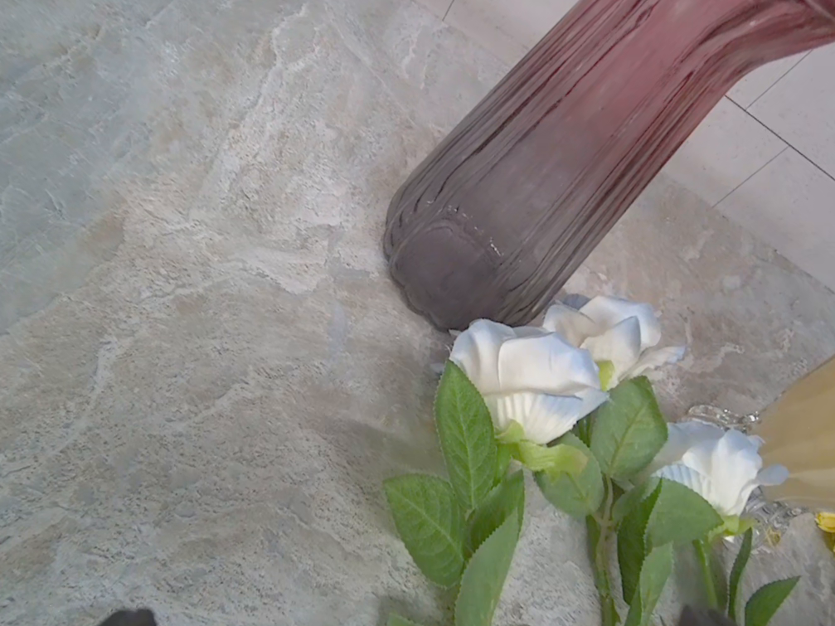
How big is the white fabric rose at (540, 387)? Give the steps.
True span ≈ 5.6 cm
Endpoints: (498, 323), (568, 430)
Span in pixels = √((568 − 498)² + (430 − 323)²) = 128 px
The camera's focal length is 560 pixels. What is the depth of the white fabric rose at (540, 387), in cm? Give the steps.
Depth = focal length × true span / span in pixels = 560 × 5.6 / 128 = 24.5 cm
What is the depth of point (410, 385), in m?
0.282
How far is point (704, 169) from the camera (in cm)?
53.8
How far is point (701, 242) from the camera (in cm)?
48.7
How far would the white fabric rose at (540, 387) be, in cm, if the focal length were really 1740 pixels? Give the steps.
Depth = focal length × true span / span in pixels = 1740 × 5.6 / 128 = 76.1 cm
